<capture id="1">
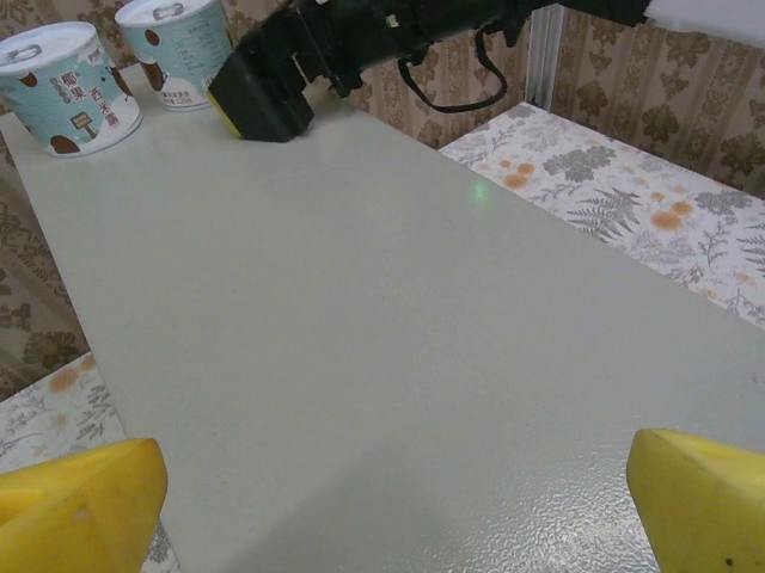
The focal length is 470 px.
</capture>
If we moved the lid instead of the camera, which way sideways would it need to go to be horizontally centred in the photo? right
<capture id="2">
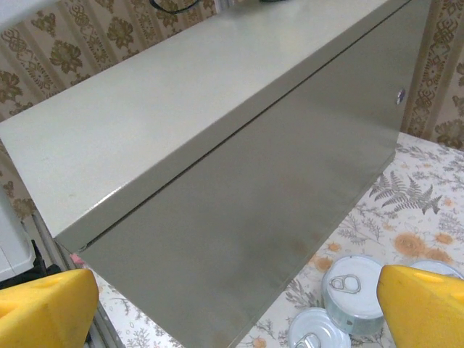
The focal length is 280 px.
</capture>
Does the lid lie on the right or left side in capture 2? right
